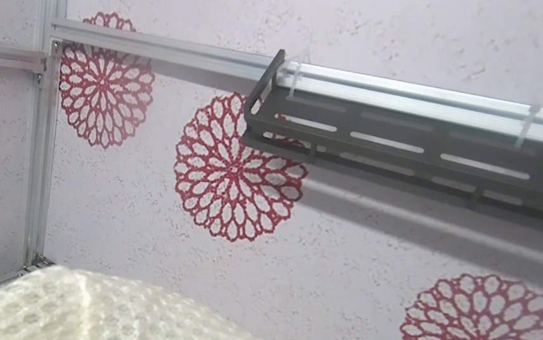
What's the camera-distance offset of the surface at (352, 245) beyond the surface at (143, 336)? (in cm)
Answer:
Depth difference is 54.0 cm.
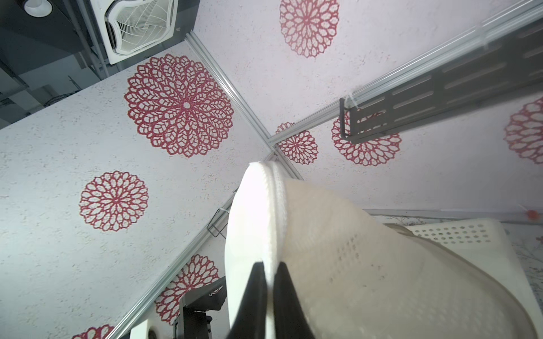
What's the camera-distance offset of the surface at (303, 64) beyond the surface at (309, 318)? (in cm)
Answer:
Depth difference is 50.0 cm.
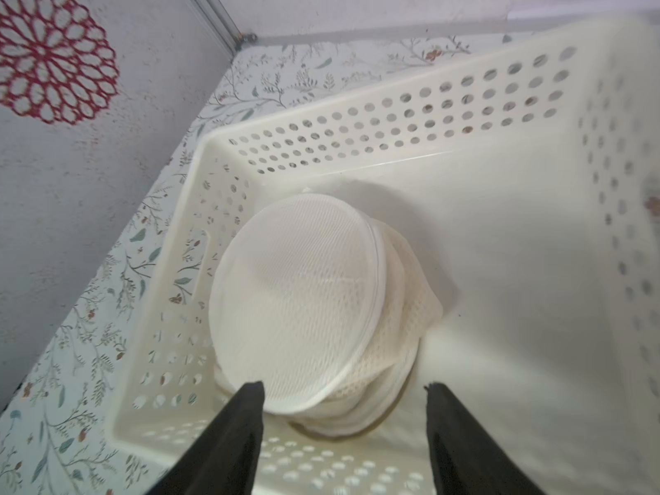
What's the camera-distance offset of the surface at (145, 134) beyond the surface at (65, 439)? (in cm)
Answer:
Depth difference is 16.9 cm.
